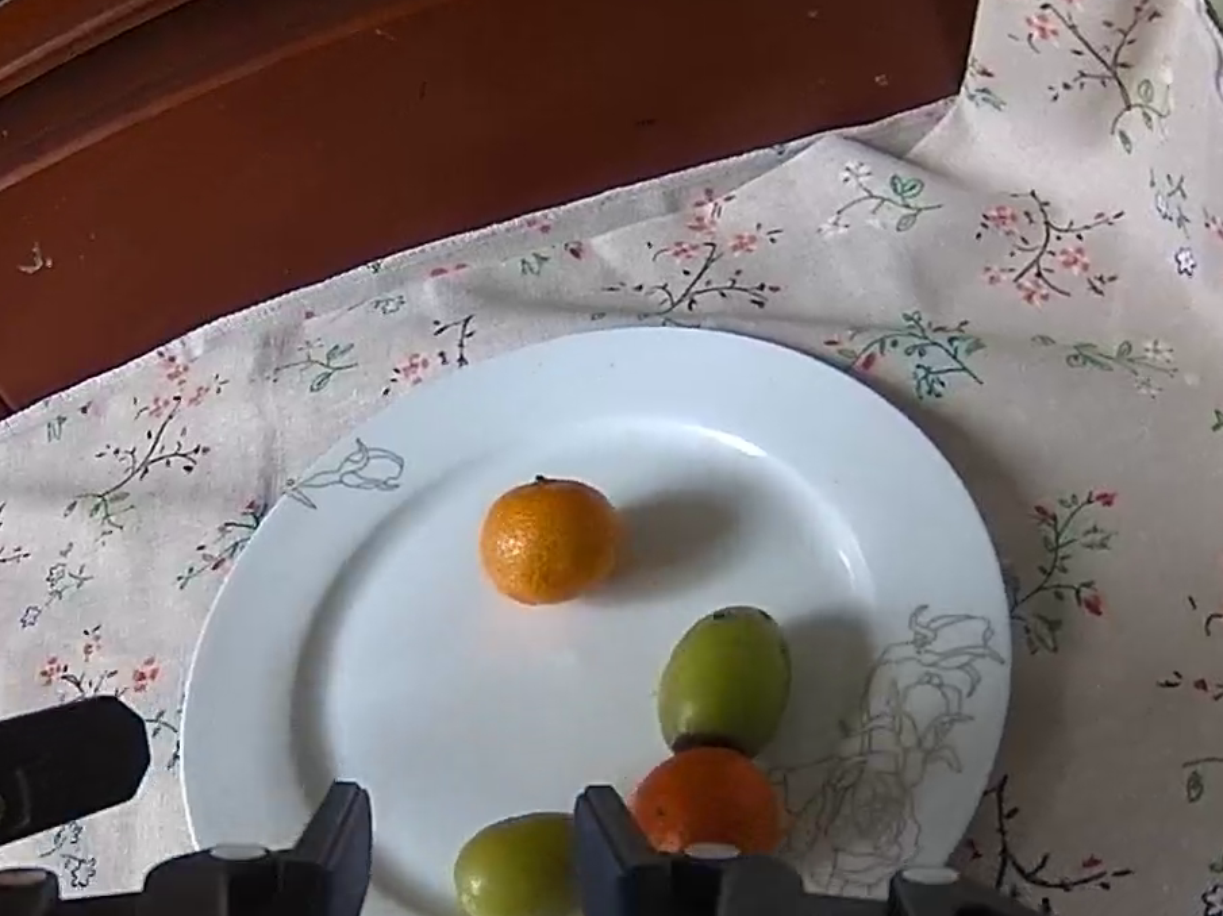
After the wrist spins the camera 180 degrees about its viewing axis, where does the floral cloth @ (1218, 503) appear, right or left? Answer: Left.
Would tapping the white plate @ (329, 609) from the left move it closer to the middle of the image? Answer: Yes.
